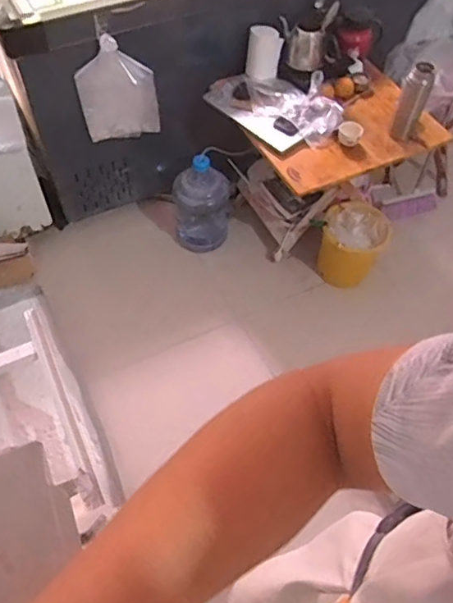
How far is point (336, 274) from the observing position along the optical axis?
2.053 metres

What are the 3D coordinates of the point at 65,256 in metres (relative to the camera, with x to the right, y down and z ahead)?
(-0.670, -0.187, 2.155)

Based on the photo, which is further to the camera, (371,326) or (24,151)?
(371,326)

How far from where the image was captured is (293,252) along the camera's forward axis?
6.894 feet

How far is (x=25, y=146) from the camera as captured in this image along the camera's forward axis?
1.736 m

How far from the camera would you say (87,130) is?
180.7cm

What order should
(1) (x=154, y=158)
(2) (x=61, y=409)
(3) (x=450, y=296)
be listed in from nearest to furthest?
(2) (x=61, y=409) < (3) (x=450, y=296) < (1) (x=154, y=158)

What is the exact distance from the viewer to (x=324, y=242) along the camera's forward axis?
195.5 centimetres

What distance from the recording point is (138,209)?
7.526 feet

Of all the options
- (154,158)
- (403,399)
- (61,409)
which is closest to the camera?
(403,399)

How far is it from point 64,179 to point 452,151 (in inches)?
71.05

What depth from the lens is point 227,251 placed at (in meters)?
2.224

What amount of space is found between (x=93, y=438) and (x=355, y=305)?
3.639 feet

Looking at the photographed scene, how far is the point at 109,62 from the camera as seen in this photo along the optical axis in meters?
1.621

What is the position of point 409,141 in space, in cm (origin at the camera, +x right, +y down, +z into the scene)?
(62.8, -54.8, 181.3)

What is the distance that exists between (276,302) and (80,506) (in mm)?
1243

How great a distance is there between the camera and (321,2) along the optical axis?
5.784 ft

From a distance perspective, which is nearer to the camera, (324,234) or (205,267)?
(324,234)

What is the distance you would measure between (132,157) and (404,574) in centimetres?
196.5

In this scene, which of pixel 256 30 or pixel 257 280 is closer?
pixel 256 30

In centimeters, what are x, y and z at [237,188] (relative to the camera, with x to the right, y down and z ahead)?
(4.8, -49.0, 227.1)

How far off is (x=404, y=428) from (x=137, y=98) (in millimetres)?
1693

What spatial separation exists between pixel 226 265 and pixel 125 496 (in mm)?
1058
